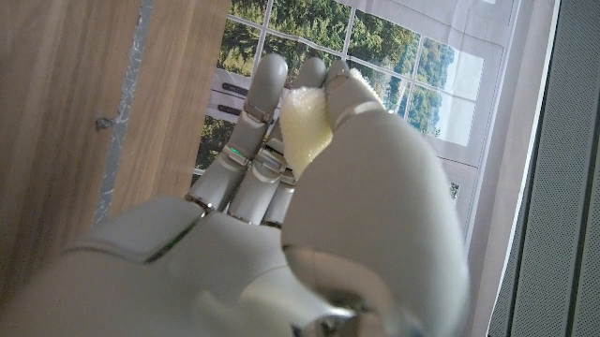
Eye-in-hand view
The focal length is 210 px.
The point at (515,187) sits 0.605 meters from the camera.
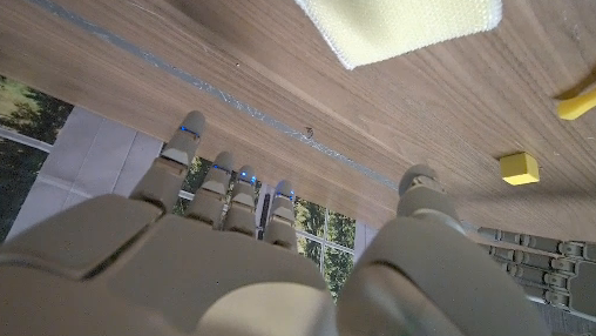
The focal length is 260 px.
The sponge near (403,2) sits 0.162 meters from the camera.
